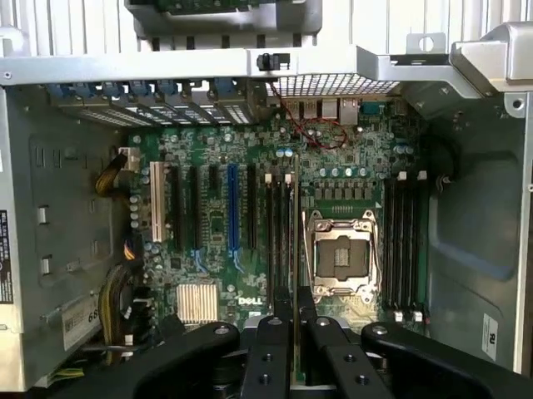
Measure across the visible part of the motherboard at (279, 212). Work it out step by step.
Actual size ≈ 27.3 cm
Edges: (131, 210), (385, 215)
Apparent size = √((385 - 131)² + (215 - 210)²) = 254 px
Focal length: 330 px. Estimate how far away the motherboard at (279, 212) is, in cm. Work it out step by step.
Distance = focal length × actual size / apparent size = 330 × 27.3 / 254 = 35.5 cm
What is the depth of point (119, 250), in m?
0.347
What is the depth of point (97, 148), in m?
0.311
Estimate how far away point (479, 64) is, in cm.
19.2
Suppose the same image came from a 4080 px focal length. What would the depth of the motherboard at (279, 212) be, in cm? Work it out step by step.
Distance = focal length × actual size / apparent size = 4080 × 27.3 / 254 = 438.5 cm
